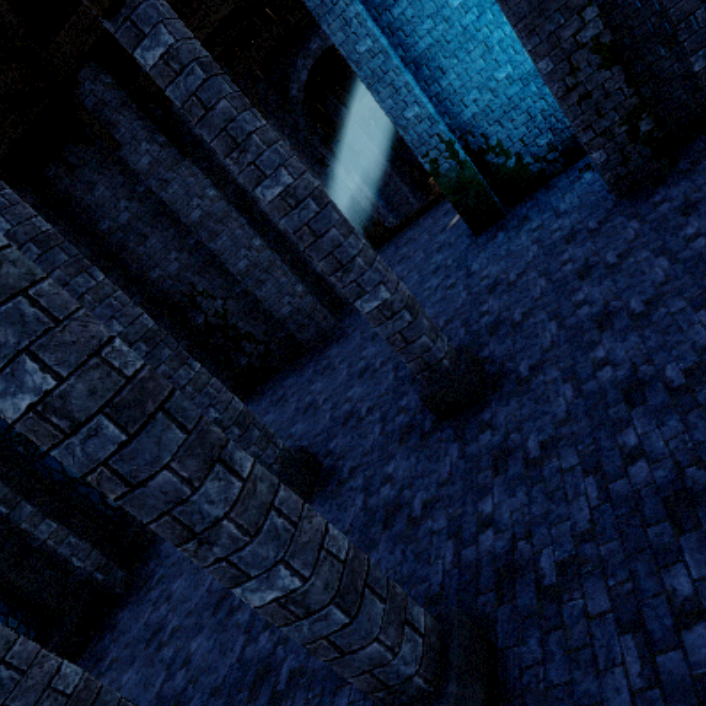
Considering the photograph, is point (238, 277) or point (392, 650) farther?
point (238, 277)

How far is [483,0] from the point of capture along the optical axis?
10.7 m

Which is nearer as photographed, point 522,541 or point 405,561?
point 522,541

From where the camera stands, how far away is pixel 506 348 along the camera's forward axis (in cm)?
757

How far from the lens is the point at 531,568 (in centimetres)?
440

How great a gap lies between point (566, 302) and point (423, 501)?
3323 mm

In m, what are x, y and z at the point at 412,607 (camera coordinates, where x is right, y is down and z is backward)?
(0.42, 1.71, -3.75)

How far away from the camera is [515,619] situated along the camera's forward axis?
4138 mm

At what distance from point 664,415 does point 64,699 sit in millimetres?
5483

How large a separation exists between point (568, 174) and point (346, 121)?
11873 millimetres

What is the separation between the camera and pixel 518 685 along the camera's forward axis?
12.2 ft

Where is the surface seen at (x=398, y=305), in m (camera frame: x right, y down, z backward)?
(0.56, -0.55, -6.65)

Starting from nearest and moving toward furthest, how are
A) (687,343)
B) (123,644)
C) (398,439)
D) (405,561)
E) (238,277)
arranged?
(687,343), (405,561), (398,439), (123,644), (238,277)

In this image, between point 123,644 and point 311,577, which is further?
point 123,644

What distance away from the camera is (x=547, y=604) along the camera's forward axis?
13.2ft

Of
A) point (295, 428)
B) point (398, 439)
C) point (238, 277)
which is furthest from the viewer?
point (238, 277)

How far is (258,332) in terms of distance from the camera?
15.4m

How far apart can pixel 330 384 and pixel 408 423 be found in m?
4.09

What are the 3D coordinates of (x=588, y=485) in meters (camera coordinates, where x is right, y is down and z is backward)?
(2.03, 1.13, -4.63)

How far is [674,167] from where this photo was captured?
26.7 feet

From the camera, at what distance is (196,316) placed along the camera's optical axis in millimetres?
15503

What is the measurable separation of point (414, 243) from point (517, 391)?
10558 millimetres

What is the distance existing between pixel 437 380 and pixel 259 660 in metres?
3.70
